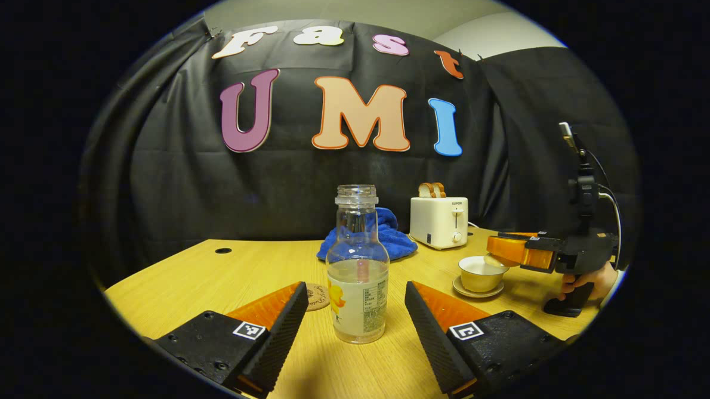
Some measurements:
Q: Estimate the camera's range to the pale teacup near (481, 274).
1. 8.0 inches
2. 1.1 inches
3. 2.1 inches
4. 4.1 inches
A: 1
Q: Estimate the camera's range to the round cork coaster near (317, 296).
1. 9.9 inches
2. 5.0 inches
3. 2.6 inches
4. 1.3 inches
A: 1
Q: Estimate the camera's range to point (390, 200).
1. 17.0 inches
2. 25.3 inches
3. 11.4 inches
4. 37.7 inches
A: 2
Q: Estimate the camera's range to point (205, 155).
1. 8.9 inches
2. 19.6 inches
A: 2
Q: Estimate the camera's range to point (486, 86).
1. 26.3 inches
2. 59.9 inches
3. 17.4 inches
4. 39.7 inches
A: 1
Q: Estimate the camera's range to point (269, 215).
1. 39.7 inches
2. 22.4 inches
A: 2
